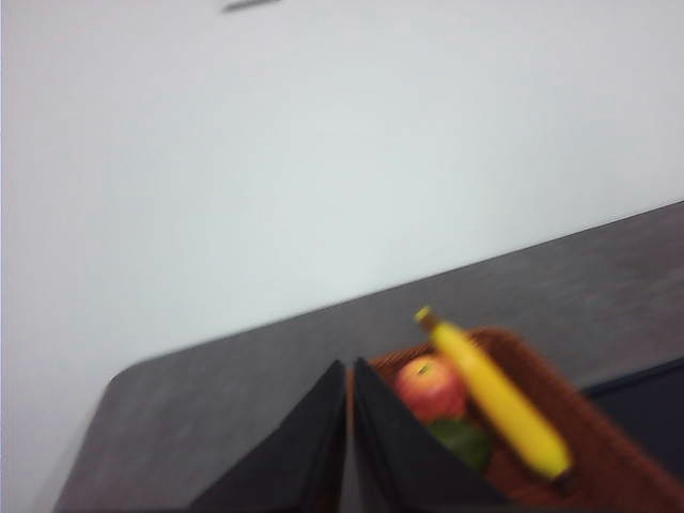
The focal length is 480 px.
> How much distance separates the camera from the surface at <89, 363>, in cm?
approx. 73.6 cm
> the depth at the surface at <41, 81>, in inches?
approx. 23.8 in
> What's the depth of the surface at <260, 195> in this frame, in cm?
approx. 71.1 cm
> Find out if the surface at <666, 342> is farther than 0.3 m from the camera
yes
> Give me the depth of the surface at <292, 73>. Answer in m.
approx. 0.669 m
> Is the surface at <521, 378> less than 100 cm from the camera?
yes
